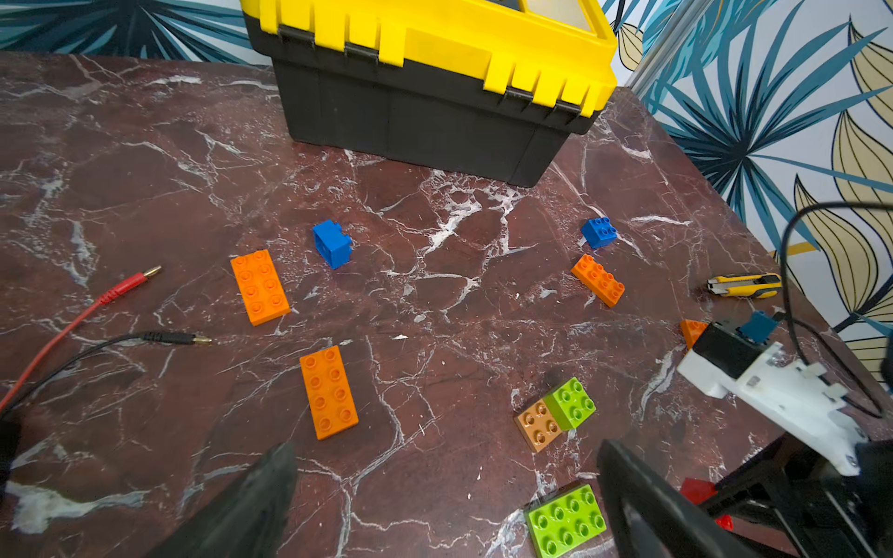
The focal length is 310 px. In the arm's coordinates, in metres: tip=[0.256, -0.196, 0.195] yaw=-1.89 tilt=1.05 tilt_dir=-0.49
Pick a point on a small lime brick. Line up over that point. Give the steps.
Small lime brick: at (573, 404)
Going straight down, the gripper lands at: (379, 475)
Gap right in the picture ≈ 0.163 m
Gap up in the picture ≈ 0.051 m
Picture right, in the arm's axes = (cos(yaw), sin(yaw)) = (cos(-1.89), sin(-1.89)) = (-0.314, -0.949)
Picture up, in the arm's axes = (-sin(yaw), cos(yaw)) = (0.949, -0.314)
Move = gap right × picture right + gap up × picture up = 0.163 × (-0.314, -0.949) + 0.051 × (0.949, -0.314) = (-0.003, -0.171) m
New position = tip + move = (0.256, -0.196) + (-0.003, -0.171) = (0.253, -0.367) m
Distance to move = √((-0.003)² + (-0.171)²) = 0.171 m
Lined up already (within 0.02 m)? 0.171 ≥ 0.02, so no
